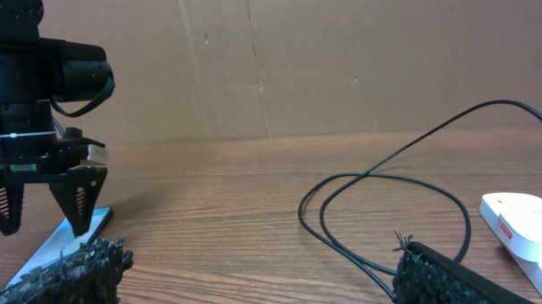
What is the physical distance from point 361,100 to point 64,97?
0.49 meters

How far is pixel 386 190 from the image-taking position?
1.356 feet

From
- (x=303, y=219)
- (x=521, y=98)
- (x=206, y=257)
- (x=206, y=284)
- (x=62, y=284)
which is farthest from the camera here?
(x=521, y=98)

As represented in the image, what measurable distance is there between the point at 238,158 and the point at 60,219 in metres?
0.32

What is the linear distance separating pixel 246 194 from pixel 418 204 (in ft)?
0.80

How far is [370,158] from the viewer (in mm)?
498

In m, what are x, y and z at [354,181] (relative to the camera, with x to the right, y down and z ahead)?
(0.127, 0.045, 0.442)

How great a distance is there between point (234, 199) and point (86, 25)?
525 millimetres

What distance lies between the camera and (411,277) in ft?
0.29

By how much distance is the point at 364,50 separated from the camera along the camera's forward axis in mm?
534

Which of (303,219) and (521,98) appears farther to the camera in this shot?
(521,98)

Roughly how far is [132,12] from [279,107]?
0.36 m

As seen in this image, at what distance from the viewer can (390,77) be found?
54.6 centimetres

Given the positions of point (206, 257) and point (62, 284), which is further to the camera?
point (206, 257)

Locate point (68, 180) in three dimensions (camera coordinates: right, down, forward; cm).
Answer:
(-20.9, 2.9, 29.1)

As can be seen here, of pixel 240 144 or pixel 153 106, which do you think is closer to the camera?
pixel 240 144

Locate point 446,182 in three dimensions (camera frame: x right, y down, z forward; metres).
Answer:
(0.247, 0.043, 0.411)

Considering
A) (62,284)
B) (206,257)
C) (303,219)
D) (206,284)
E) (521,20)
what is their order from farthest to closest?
(521,20) > (303,219) > (206,257) > (206,284) > (62,284)

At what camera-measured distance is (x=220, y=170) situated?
0.54 metres

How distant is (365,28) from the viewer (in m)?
0.52

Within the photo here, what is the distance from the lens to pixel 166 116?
678mm

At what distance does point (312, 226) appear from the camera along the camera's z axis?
0.37 m

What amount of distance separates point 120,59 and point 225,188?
410 mm
